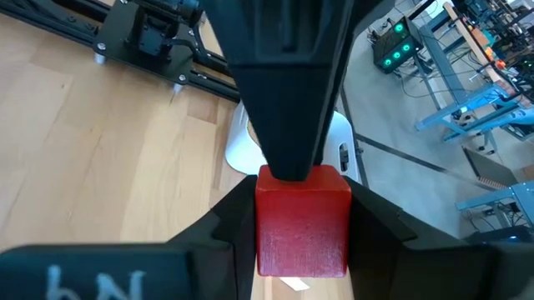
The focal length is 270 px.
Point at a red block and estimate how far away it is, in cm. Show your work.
Location: (303, 208)
Edge pixels: (303, 182), (303, 276)
Span in pixels = 276 - 182 = 94 px
Physical span ~ 3.3 cm
Depth = focal length * physical span / span in pixels = 270 * 3.3 / 94 = 9.5 cm
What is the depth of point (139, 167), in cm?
32.5
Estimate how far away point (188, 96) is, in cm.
41.8
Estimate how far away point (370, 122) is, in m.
2.532
